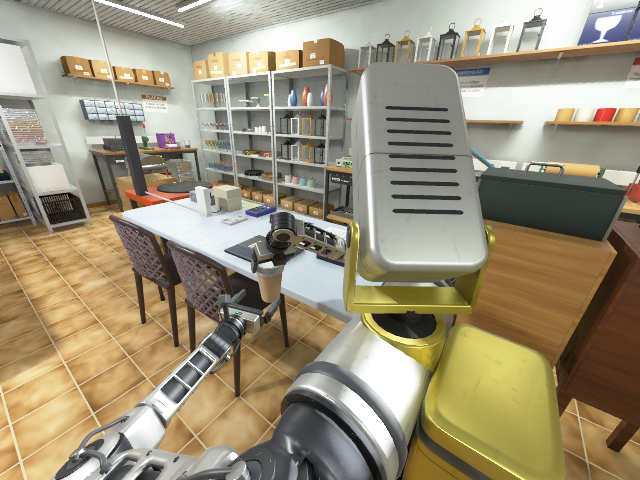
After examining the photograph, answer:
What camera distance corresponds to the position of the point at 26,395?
1344 millimetres

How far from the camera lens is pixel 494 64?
2.380 m

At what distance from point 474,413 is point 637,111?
293.2cm

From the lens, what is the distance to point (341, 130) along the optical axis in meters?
3.476

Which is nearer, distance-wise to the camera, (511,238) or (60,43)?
(511,238)

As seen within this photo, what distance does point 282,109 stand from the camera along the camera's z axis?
3.531 meters

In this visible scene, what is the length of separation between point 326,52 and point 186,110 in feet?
11.066

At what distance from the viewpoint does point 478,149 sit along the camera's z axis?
265.2 centimetres

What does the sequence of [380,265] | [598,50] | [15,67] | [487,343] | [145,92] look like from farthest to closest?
[145,92], [15,67], [598,50], [487,343], [380,265]

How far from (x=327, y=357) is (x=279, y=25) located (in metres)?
4.470

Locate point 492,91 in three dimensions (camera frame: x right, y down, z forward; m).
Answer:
(1.632, -1.405, 2.447)

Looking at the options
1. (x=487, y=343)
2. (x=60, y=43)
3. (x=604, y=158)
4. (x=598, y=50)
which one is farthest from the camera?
(x=60, y=43)

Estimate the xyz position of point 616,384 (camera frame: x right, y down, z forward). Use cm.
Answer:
(92.3, 45.0, 80.5)

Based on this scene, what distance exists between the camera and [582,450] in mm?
1190

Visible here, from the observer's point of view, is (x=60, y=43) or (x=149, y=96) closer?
(x=60, y=43)

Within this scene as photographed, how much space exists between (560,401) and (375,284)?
749 mm

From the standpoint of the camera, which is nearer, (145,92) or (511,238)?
(511,238)

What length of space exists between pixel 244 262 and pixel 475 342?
1024mm

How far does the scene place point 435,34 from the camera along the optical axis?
256.6cm

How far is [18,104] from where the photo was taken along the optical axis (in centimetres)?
331.4

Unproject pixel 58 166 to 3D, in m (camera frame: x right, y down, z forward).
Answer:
(-3.150, -0.885, 3.117)

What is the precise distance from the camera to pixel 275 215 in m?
0.647

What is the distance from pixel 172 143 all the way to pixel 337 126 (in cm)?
304.6
